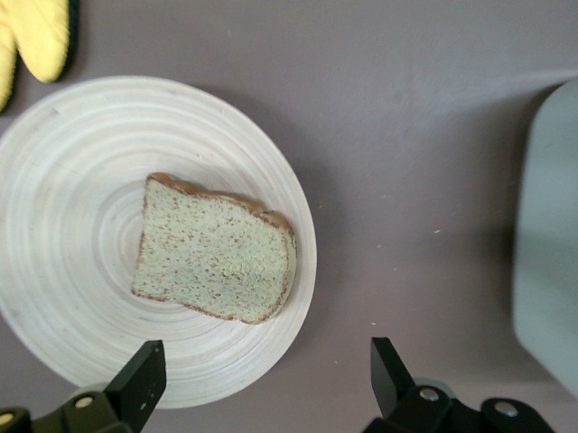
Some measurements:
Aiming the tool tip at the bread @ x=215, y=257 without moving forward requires 5.5 centimeters left and 0.8 centimeters up.
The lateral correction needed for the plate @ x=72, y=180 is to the left.
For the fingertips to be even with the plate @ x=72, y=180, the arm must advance 16.2 centimeters.
